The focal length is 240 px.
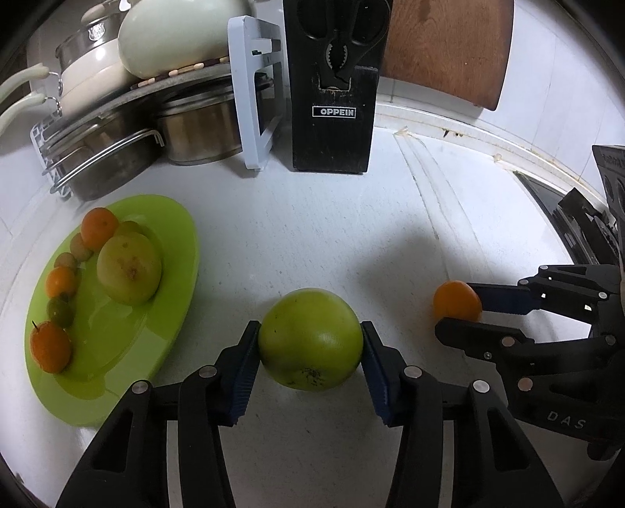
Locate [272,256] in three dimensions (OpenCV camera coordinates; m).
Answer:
(-0.028, -0.007, 0.175)

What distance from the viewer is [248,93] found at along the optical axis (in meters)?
0.158

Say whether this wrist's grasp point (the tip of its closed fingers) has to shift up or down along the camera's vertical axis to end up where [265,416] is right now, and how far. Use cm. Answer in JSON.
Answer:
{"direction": "down", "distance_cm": 4.5}

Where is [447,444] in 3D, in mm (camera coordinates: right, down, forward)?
(78, 102, 92)

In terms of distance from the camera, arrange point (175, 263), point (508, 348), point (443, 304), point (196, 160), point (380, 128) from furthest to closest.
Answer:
point (380, 128)
point (196, 160)
point (175, 263)
point (443, 304)
point (508, 348)

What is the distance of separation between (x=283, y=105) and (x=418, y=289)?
325mm

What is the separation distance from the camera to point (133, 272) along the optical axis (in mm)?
114

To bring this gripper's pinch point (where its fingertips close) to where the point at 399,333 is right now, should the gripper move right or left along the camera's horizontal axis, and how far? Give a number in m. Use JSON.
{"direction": "right", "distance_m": 0.056}

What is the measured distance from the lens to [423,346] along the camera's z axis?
13.2cm

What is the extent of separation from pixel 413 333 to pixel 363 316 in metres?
0.035

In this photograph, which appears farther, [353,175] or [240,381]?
[353,175]

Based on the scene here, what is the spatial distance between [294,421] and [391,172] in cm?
25.8

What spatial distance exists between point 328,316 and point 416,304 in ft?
0.277

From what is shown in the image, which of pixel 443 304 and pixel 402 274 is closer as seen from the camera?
pixel 443 304

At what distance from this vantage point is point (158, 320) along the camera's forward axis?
0.125m

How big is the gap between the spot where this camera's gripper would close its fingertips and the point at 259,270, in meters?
0.060

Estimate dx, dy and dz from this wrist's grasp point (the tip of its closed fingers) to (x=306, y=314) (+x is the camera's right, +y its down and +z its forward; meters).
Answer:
(-0.001, -0.016, -0.036)

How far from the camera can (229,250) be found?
0.584ft

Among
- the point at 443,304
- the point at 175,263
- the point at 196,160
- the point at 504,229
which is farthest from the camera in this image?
the point at 196,160

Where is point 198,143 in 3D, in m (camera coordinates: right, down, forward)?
(-0.135, -0.148, 0.243)

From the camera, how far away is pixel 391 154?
28.3cm

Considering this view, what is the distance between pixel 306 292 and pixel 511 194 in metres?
0.360

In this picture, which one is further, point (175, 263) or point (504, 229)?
point (504, 229)

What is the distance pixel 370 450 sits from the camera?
0.096 meters

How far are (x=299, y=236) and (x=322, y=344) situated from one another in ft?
0.365

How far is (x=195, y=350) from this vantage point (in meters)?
0.130

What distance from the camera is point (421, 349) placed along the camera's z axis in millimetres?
131
